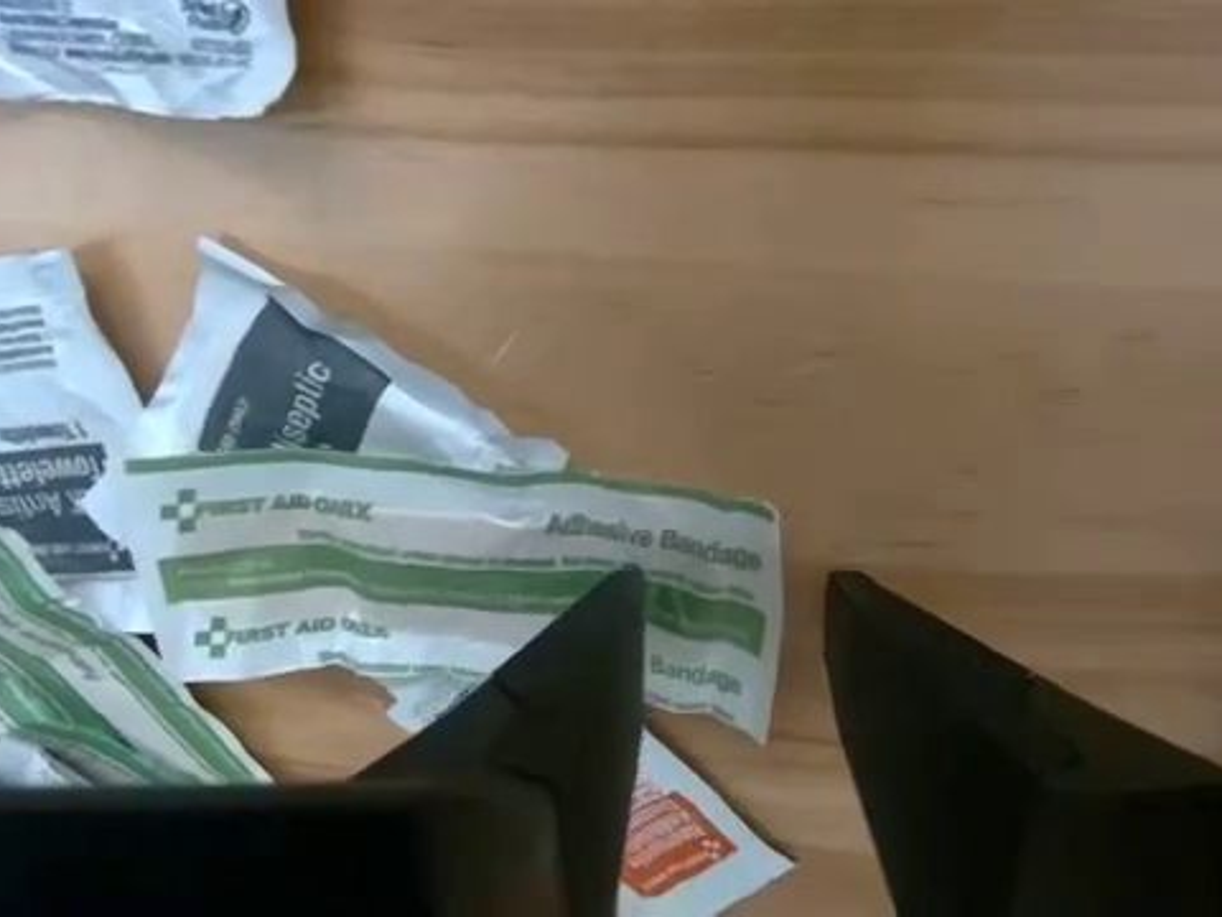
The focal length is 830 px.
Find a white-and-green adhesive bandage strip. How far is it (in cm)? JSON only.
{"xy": [446, 571], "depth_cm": 11.6}
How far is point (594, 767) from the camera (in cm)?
6.9
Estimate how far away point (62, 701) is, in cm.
13.8
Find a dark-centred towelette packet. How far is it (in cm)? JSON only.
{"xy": [296, 383], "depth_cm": 10.8}
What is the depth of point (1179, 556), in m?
0.098
